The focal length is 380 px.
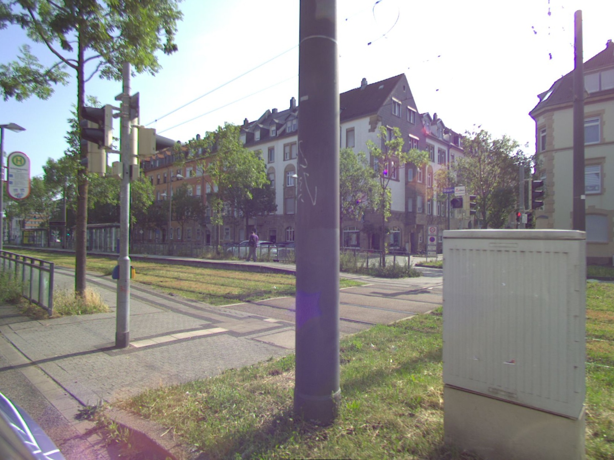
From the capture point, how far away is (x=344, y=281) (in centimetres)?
1396

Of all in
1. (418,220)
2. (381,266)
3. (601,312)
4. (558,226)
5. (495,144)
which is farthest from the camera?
(418,220)

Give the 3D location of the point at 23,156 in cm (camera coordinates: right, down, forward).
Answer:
(-846, -214, 1185)

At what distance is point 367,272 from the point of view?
16411 millimetres

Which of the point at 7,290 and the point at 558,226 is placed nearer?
the point at 558,226

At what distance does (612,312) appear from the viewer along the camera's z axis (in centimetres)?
773

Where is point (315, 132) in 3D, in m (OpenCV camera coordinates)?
(0.06, -0.66, 2.68)

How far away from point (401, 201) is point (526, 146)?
2011cm

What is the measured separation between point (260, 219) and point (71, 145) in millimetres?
45562

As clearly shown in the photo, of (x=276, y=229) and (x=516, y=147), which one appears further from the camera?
(x=276, y=229)

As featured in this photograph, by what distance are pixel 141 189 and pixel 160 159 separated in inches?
1840

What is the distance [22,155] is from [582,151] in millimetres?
16816

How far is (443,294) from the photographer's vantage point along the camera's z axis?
35.6 ft

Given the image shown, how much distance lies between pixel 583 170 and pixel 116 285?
14.3m

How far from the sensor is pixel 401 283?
13.5 m

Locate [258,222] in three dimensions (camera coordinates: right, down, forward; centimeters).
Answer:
(-667, -107, 5332)

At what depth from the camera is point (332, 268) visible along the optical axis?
1743cm

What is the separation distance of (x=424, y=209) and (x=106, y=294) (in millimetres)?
41122

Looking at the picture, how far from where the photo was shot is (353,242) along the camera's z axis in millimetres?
43355

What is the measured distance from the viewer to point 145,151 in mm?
5462

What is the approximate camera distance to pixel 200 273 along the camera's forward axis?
1815cm

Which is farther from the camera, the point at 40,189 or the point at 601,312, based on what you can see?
the point at 40,189

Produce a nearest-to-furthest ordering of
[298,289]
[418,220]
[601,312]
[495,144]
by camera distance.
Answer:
[601,312] < [298,289] < [495,144] < [418,220]
